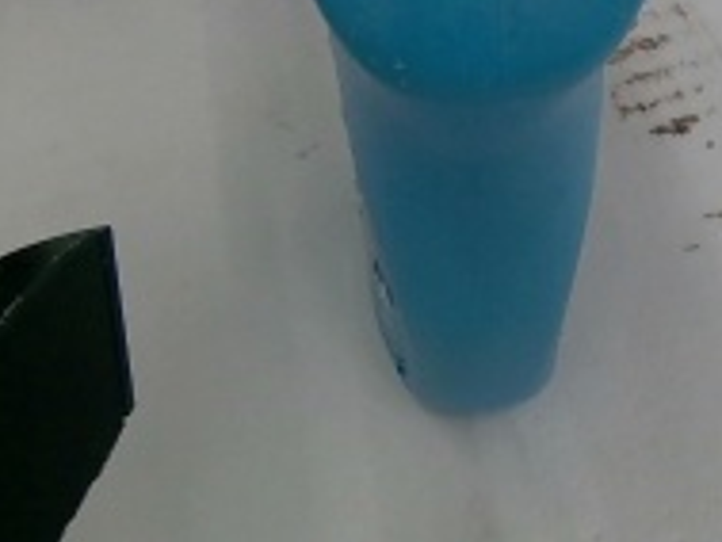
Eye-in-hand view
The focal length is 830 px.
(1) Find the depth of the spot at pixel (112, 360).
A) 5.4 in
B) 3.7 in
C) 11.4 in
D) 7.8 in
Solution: B
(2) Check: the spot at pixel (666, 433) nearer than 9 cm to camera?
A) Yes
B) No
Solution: B
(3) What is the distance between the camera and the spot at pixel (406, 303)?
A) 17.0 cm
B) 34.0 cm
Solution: A
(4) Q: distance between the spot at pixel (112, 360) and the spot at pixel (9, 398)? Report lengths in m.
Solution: 0.021 m.
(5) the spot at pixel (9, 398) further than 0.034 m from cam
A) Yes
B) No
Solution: A
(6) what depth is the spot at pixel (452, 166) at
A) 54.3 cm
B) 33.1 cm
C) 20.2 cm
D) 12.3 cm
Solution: D
